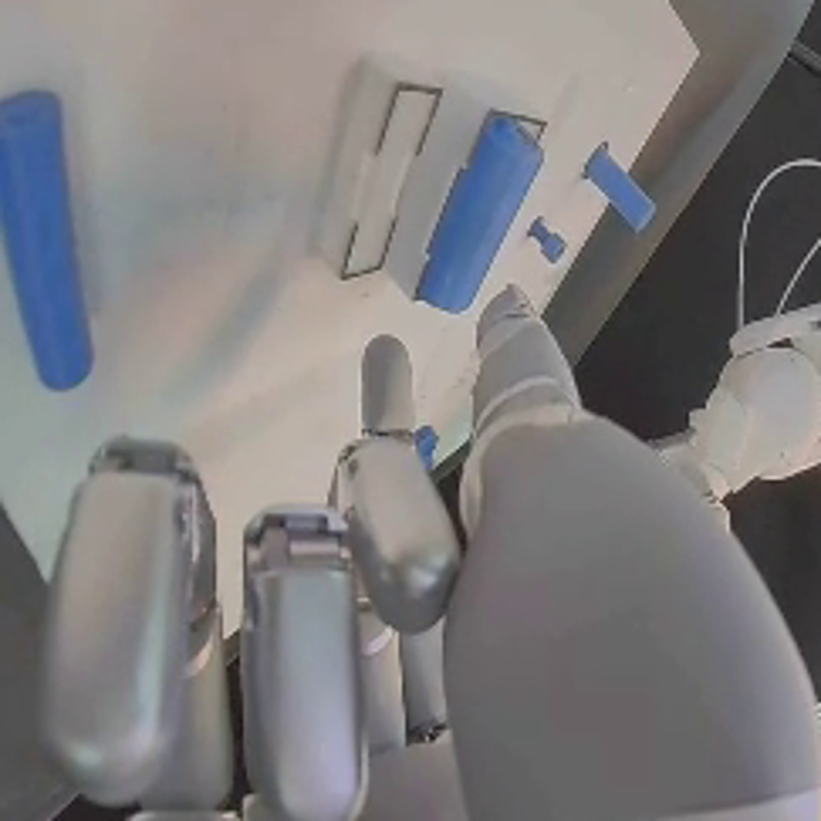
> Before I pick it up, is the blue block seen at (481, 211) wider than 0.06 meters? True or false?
False
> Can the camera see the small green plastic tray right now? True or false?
False
